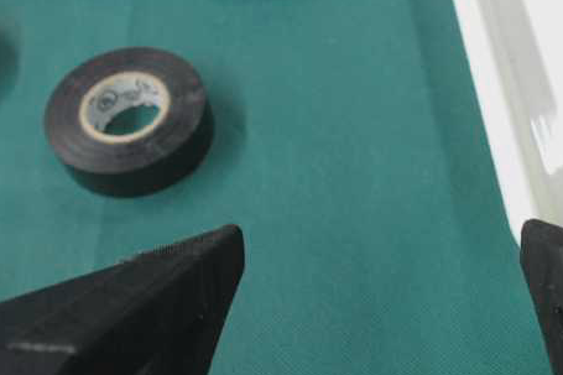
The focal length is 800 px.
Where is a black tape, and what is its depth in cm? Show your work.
Position in the image: (134, 166)
Edges: (56, 152), (205, 92)
Span in pixels = √((205 − 56)² + (152 − 92)²) = 161 px
Actual span ≈ 6.3 cm
Distance from the camera = focal length × actual span ÷ span in pixels = 800 × 6.3 ÷ 161 = 31.3 cm
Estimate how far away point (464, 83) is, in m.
0.35
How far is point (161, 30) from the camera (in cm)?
37.6
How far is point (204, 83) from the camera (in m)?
0.36
